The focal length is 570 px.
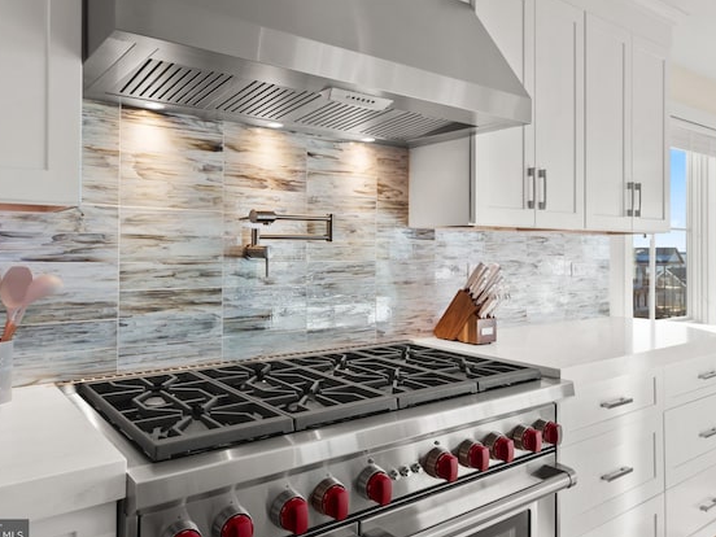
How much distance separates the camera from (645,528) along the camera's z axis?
7.00 feet

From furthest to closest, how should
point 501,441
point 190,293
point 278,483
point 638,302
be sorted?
point 638,302, point 190,293, point 501,441, point 278,483

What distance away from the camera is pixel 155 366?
1708 mm

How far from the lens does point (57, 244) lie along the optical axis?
154 cm

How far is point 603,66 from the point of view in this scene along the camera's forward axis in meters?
2.46

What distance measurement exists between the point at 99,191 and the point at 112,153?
115 mm

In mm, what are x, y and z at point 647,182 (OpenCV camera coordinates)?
(1358, -404, 2701)

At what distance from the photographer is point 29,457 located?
0.99 m

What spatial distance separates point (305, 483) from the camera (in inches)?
45.4

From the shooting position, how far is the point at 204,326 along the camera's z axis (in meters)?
1.80

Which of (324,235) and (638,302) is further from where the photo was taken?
(638,302)

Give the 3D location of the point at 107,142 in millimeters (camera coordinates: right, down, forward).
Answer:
(-708, -356, 1614)

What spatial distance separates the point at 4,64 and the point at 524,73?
1678mm

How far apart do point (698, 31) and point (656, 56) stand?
0.76 m

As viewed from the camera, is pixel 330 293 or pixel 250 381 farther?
pixel 330 293

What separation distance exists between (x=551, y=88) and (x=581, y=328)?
3.66ft

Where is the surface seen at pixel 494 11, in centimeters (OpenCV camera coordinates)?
(48, -90, 201)

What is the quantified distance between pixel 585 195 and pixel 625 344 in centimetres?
63

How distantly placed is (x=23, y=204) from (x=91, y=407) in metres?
0.49

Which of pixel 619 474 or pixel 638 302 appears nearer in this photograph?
pixel 619 474

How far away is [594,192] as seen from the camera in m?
2.44

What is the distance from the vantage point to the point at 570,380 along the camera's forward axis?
1.76 metres

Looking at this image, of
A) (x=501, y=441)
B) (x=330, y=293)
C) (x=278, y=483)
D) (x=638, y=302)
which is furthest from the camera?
(x=638, y=302)
